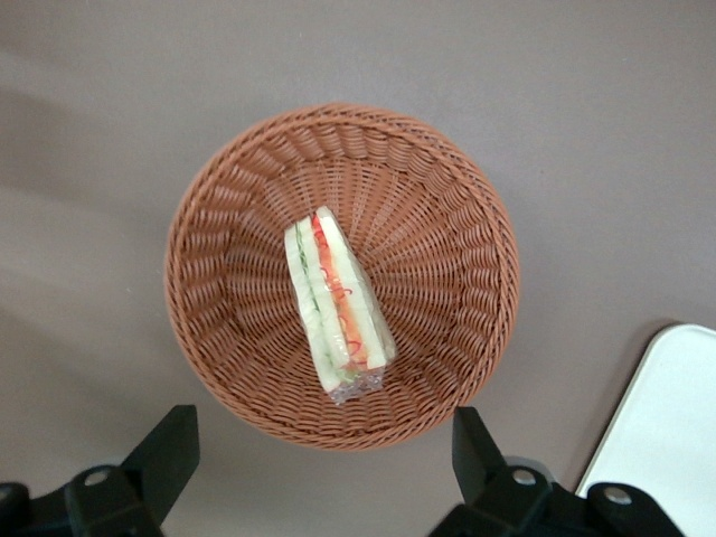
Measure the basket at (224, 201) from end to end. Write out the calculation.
Actual size ≈ 29.0 cm
Opposite edges: (165, 276), (518, 276)
Size in the image = 518 - 165 = 353 px
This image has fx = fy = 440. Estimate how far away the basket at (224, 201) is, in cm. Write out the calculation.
Depth = focal length × actual size / size in the image = 440 × 29.0 / 353 = 36.1 cm
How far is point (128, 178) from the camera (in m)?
0.399
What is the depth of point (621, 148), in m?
0.383
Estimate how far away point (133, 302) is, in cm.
42.3
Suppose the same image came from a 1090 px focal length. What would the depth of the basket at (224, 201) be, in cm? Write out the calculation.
Depth = focal length × actual size / size in the image = 1090 × 29.0 / 353 = 89.5 cm
